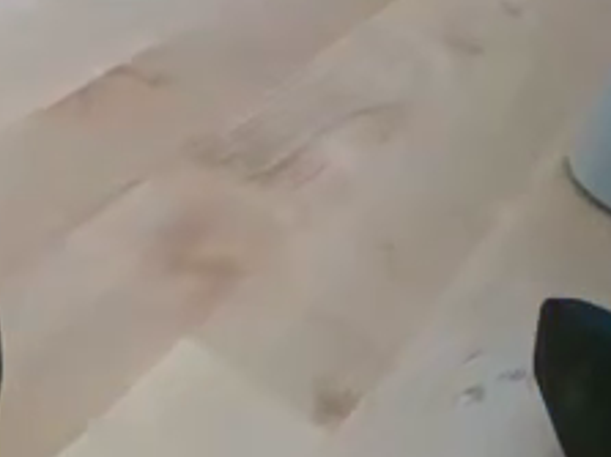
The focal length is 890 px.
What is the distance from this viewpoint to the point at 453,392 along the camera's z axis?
0.252m

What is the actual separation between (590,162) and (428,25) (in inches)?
4.29

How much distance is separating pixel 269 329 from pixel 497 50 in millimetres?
204

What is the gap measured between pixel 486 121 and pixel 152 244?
15.5cm

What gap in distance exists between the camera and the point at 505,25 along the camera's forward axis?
41.7 cm

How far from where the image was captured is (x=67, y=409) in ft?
0.701

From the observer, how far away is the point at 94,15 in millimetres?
342

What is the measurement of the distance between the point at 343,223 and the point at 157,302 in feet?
0.237

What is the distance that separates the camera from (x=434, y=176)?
320 mm

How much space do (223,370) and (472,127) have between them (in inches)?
6.32

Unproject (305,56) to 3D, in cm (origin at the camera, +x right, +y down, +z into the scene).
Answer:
(-0.1, -6.9, 35.7)

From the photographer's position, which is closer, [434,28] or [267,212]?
[267,212]

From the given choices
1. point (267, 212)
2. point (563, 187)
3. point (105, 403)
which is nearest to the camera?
point (105, 403)

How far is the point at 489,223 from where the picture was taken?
0.309 metres

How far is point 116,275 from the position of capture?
24.9 cm

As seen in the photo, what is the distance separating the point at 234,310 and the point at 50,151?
8.2 centimetres

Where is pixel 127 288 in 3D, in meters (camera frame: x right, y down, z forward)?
(-0.050, 0.017, 0.246)

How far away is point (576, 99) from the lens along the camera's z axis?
38.3 centimetres

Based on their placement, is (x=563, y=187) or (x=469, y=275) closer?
(x=469, y=275)

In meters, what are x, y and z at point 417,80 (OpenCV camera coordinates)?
(0.044, -0.060, 0.364)

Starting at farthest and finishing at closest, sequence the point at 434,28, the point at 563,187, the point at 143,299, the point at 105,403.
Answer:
the point at 434,28 → the point at 563,187 → the point at 143,299 → the point at 105,403

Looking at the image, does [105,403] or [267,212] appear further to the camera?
[267,212]

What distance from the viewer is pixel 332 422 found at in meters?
0.233
